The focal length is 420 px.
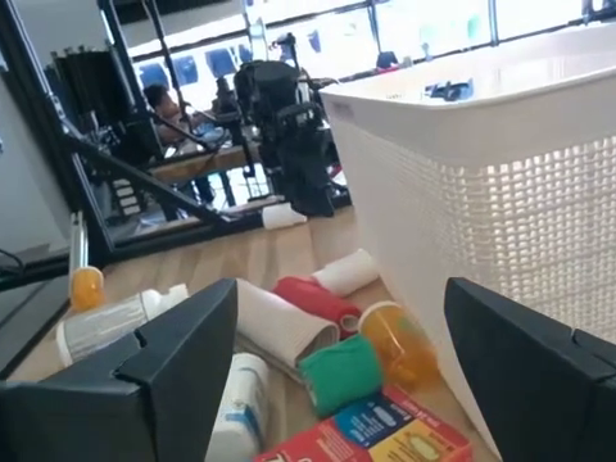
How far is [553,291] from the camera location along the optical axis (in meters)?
0.18

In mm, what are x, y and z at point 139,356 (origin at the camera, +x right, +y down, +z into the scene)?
(-26, 19, 65)

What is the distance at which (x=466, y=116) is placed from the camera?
15.0 centimetres

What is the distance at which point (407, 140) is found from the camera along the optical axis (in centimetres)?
20.5

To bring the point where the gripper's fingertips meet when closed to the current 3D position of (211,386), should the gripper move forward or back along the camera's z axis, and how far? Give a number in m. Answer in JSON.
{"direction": "back", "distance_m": 0.024}

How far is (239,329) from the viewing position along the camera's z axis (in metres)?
0.41

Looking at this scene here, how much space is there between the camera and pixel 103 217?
73.2 cm

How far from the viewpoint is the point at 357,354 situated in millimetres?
297

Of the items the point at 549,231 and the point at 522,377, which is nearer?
the point at 522,377

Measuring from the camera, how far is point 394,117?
0.682 ft

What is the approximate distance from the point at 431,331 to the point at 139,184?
59.9cm

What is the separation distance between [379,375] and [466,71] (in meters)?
0.34

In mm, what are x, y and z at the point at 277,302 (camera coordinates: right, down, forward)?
(-28, 67, 392)

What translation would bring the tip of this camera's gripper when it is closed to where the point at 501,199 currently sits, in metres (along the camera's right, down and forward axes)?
(0.063, -0.030, 0.051)

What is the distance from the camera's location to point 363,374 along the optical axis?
29.1 cm

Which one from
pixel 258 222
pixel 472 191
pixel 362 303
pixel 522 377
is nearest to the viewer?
pixel 522 377

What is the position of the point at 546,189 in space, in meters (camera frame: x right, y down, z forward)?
(0.092, -0.016, 0.158)

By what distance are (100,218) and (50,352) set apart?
0.956 ft

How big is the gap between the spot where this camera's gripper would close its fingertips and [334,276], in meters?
0.34

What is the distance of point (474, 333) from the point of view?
9.1 centimetres

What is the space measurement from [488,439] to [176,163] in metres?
1.66

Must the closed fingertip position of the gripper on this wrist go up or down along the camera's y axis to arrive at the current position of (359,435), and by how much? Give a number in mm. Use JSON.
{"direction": "down", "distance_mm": 108}

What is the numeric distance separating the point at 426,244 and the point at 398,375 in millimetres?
126

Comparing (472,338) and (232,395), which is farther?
(232,395)

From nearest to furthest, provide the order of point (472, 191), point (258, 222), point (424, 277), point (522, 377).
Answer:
point (522, 377) → point (472, 191) → point (424, 277) → point (258, 222)

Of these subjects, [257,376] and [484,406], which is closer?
[484,406]

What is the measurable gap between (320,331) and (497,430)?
0.27 metres
